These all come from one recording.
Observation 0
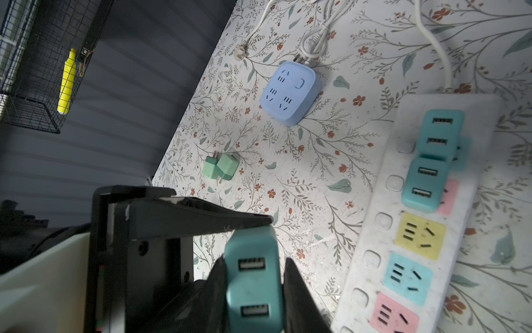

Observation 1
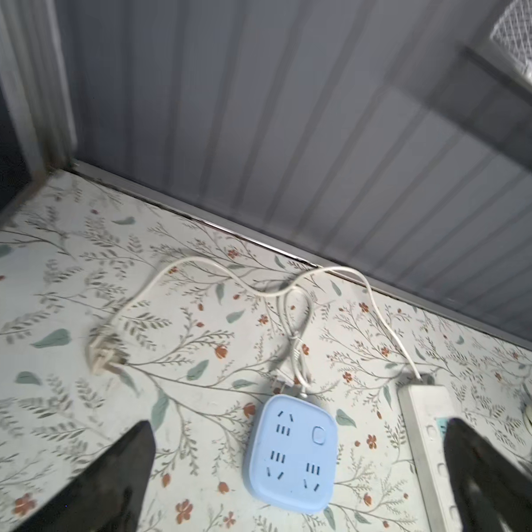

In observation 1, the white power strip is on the right.
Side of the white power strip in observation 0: right.
